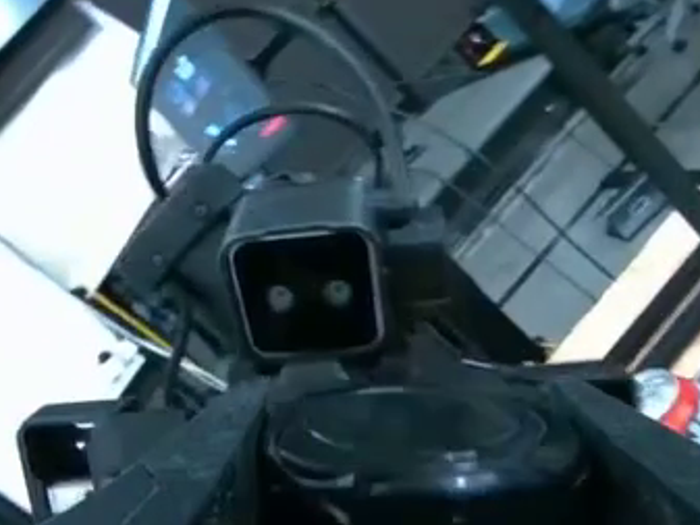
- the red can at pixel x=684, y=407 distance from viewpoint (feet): 1.6
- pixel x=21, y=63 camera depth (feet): 11.5
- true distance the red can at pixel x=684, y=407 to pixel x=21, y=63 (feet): 12.4
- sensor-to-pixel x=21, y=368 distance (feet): 10.5
